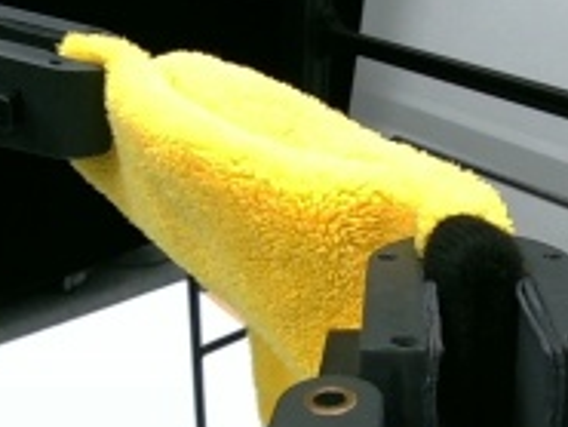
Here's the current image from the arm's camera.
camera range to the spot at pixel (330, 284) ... 13.2 cm.
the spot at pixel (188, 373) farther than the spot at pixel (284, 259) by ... 43.1 cm.
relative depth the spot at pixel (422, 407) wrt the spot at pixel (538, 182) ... -139.7 cm.
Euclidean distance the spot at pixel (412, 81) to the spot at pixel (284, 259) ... 165.3 cm.
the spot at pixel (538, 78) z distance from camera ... 140.7 cm.
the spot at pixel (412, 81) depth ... 171.6 cm.
